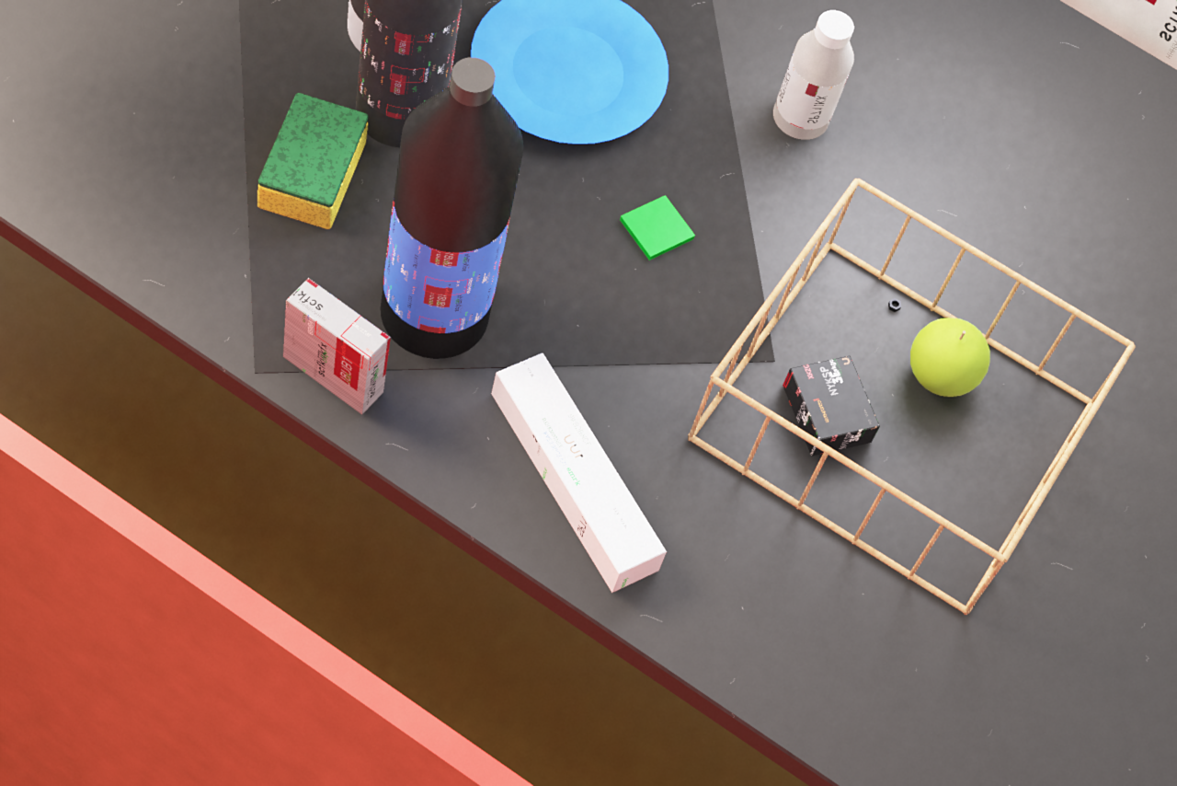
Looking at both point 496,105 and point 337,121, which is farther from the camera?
point 337,121

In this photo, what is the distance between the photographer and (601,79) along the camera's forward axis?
6.297 feet

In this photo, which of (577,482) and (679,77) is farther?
(679,77)

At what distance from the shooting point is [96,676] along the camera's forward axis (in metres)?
1.712

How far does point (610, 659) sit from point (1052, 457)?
2.653 feet

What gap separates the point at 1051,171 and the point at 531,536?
0.601 metres

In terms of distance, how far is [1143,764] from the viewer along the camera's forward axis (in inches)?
66.07

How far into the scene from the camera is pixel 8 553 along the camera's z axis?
161.7cm

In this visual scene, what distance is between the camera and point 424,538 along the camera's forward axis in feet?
8.287

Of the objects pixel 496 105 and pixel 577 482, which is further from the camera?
pixel 577 482

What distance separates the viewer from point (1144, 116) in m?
1.996

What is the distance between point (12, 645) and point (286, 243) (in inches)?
15.49

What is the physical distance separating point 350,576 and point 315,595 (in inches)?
1.81

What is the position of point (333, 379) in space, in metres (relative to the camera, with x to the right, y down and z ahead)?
(-0.198, -0.010, 1.714)

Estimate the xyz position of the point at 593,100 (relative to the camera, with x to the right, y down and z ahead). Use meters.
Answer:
(0.004, -0.252, 1.907)

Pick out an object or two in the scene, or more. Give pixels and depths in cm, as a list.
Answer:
- plate (573, 66): 192.2 cm
- box (831, 404): 176.2 cm

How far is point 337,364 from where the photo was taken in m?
1.690

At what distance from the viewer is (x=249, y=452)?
2.548 meters
